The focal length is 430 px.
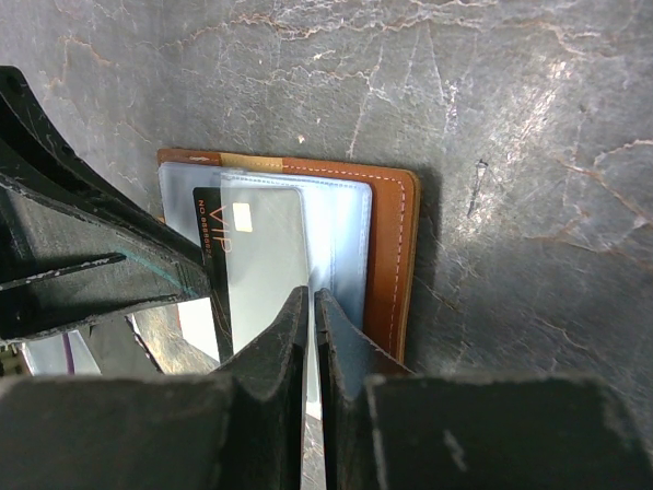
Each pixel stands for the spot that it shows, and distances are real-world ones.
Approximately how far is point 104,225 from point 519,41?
14.5 centimetres

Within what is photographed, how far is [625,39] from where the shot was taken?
8.2cm

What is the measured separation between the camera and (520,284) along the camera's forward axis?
107mm

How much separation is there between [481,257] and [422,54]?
5.5 centimetres

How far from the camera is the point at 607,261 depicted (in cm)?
9.2

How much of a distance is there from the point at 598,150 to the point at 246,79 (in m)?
0.122

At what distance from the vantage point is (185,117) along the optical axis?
0.201 meters

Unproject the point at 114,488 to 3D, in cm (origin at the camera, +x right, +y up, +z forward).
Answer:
(-1.4, -1.7, 2.9)

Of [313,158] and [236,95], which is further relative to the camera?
[236,95]

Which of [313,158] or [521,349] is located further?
[313,158]

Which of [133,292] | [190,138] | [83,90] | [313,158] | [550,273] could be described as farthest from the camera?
[83,90]

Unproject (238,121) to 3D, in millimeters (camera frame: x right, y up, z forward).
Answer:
(-35, 50, 173)

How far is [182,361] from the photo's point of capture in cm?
27.4

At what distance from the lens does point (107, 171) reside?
290 millimetres

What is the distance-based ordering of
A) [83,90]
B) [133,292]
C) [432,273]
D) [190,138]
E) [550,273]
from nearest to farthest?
[550,273], [432,273], [133,292], [190,138], [83,90]

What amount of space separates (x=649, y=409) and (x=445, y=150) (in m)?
0.074

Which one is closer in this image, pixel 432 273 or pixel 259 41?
pixel 432 273

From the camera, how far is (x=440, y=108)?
0.111 meters

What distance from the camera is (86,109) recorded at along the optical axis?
0.960ft

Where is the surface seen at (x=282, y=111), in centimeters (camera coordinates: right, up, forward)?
(-1.6, 4.8, 15.3)

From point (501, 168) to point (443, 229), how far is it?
0.89 inches

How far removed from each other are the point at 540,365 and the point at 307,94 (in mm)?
106

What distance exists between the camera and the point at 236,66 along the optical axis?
0.165 m
